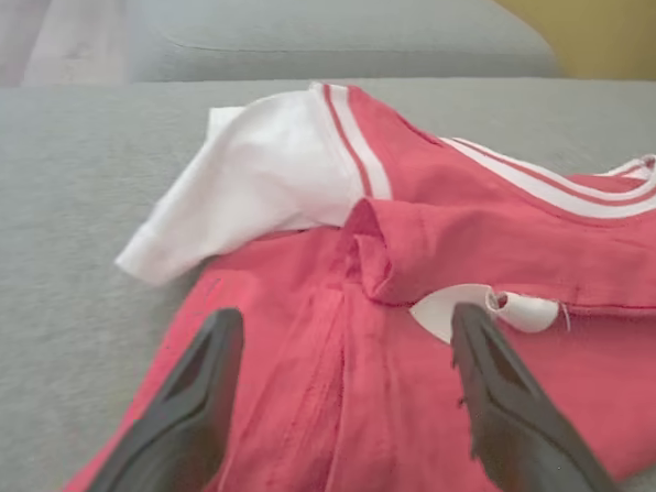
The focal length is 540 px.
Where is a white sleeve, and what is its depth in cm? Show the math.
Position in the image: (269, 182)
Edges: (208, 128), (246, 243)
Size in pixels = sqrt((246 - 208)^2 + (243 - 128)^2) = 121 px
Actual size ≈ 4.6 cm
Depth = focal length * actual size / size in pixels = 540 * 4.6 / 121 = 20.5 cm
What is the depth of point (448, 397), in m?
0.173
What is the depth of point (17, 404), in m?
0.173
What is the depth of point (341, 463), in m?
0.137
